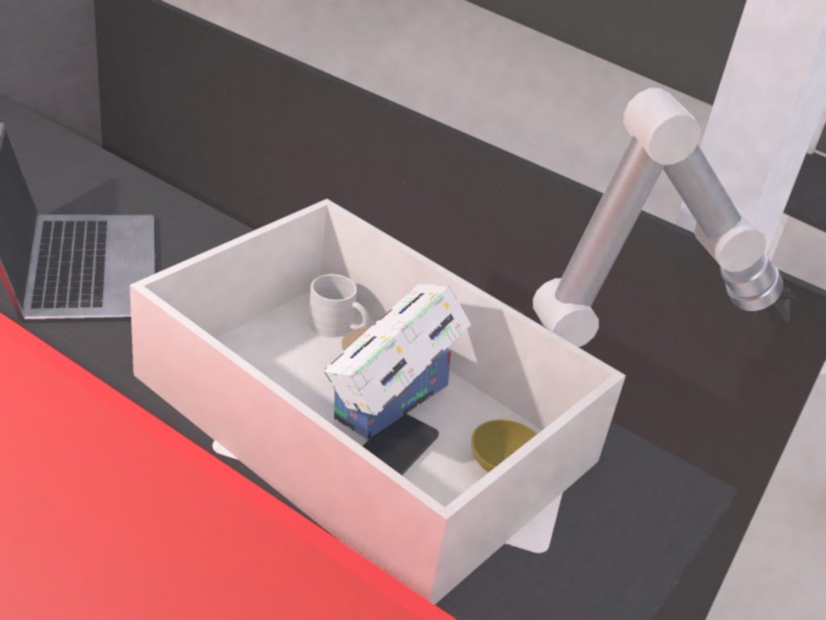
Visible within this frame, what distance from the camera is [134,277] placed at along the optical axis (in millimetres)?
1787

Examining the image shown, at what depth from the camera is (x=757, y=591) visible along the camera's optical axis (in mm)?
2440

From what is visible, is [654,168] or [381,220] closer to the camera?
[654,168]

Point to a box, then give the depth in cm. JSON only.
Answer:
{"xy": [397, 348], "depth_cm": 147.5}

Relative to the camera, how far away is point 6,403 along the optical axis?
1.20 m

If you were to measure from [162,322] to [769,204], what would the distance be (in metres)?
1.57

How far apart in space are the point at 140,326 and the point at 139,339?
0.03 metres

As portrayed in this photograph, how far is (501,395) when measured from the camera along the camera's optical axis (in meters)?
1.65

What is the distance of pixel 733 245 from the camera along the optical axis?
4.973 feet

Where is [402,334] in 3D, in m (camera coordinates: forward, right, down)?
(1.478, -0.015, 0.035)

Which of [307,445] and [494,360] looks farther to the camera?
[494,360]

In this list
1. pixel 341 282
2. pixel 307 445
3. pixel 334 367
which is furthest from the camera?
pixel 341 282

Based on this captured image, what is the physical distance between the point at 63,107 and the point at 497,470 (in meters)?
1.67

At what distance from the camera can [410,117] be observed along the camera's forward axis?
202.0 cm

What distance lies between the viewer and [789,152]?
7.842ft

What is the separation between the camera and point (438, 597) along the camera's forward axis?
4.359 ft

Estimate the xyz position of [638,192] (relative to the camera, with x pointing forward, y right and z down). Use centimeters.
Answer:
(144.2, 31.1, -16.2)

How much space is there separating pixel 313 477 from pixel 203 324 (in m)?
0.40
